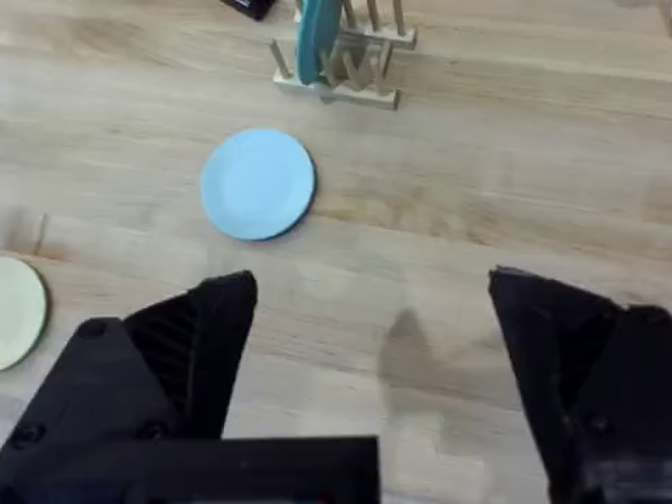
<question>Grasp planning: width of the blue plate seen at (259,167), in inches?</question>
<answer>4.6 inches.</answer>
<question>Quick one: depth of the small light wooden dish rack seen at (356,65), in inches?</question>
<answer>20.5 inches.</answer>
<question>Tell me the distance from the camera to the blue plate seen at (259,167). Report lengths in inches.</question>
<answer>20.0 inches.</answer>
